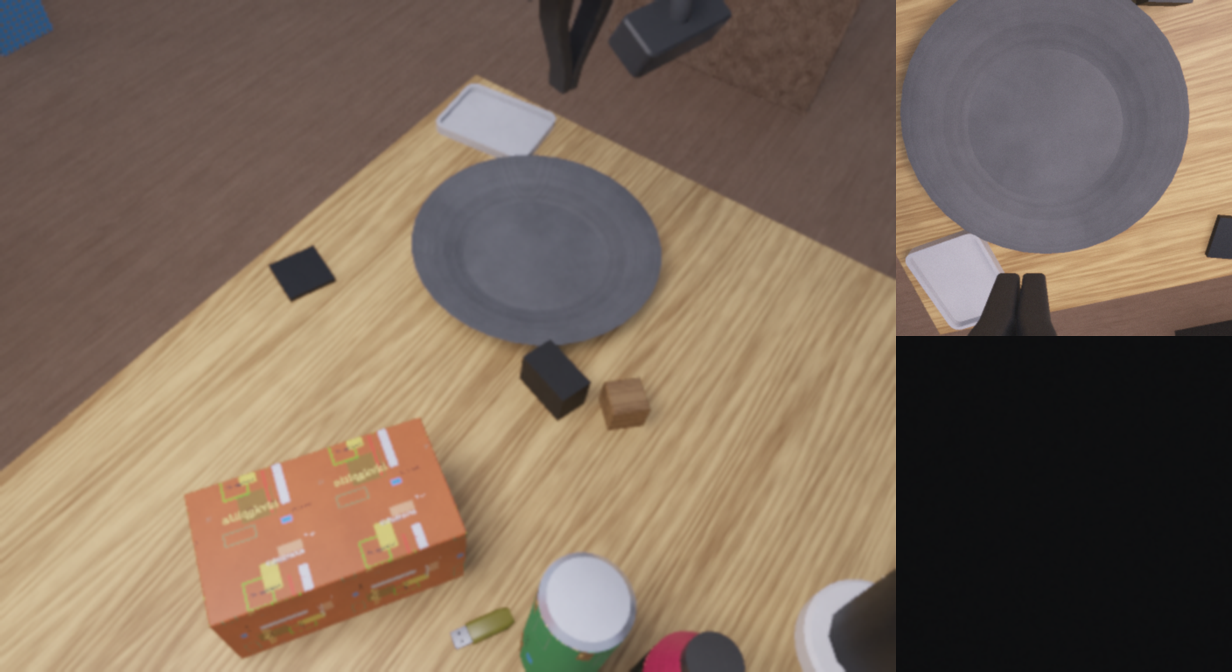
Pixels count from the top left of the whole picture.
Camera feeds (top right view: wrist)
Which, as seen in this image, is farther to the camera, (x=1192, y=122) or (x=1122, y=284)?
(x=1122, y=284)

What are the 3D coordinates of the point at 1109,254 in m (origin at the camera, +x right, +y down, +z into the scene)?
(0.047, 0.088, 0.336)

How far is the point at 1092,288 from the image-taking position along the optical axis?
0.35 metres

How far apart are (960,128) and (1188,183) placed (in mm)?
210

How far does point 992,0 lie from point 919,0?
0.06 meters

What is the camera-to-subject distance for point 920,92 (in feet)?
0.82

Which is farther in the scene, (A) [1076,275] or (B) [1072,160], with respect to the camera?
(A) [1076,275]

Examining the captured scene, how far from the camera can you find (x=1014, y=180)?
0.29 m

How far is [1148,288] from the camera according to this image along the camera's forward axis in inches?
13.98

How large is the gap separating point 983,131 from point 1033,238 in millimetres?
109

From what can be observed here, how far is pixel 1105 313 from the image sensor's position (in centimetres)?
141.9

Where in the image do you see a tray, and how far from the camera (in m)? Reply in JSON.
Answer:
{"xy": [956, 276], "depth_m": 0.336}

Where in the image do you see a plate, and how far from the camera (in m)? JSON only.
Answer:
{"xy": [1045, 119], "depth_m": 0.275}

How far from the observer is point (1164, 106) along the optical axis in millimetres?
263

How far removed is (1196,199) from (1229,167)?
4.0 centimetres

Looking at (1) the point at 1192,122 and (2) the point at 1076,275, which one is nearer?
(1) the point at 1192,122

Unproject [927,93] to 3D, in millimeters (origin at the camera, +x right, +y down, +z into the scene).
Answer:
(-107, -58, 252)

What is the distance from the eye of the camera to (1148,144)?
279 mm

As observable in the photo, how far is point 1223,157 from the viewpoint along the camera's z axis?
299mm
